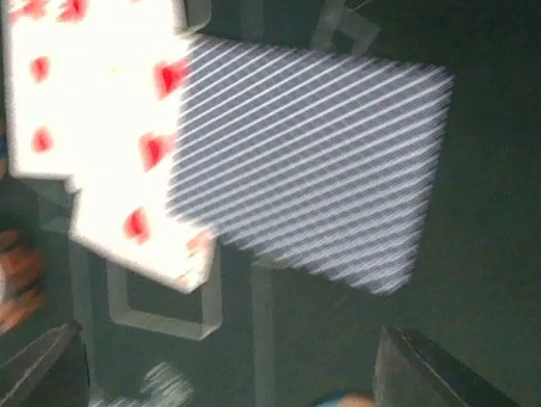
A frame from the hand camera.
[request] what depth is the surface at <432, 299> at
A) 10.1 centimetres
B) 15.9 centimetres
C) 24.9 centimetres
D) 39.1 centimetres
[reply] B
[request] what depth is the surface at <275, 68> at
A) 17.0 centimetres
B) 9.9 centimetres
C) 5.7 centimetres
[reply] A
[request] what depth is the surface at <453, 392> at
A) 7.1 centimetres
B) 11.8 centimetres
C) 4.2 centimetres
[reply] A
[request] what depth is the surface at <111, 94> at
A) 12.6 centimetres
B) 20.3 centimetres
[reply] B
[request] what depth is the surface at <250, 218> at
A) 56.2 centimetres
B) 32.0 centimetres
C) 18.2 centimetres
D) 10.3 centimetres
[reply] C
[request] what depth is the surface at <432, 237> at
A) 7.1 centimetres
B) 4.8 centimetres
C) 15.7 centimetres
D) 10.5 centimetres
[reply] C
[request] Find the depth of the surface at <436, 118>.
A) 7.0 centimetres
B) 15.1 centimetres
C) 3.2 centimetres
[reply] B
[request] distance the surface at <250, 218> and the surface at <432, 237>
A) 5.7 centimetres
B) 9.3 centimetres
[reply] A
